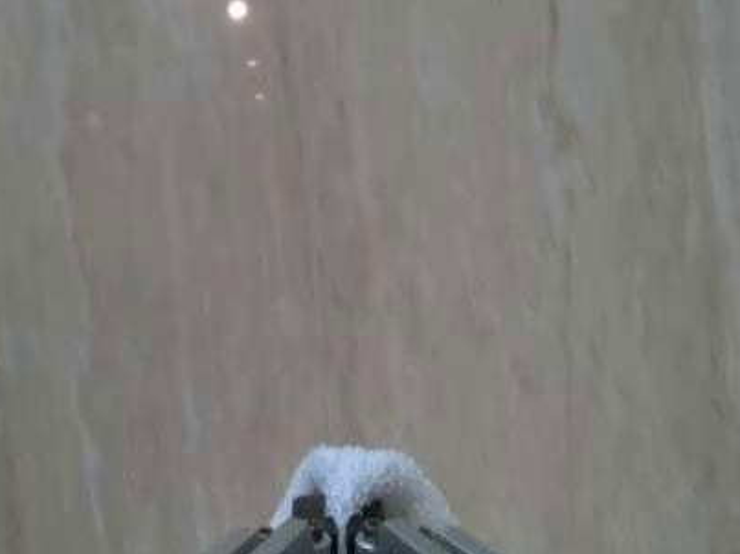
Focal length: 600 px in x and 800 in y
The beige tiled wall at 447,199 nearer to the lens than the towel at 360,479? Format: JSON Answer: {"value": false}
Measure the straight-line distance from the towel at 360,479 to pixel 234,463. Answer in millimetres. Format: JSON Answer: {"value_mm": 81}
Work out how far pixel 234,463 is from the camera's viewpoint. Answer in millimetres. Format: JSON Answer: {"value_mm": 243}
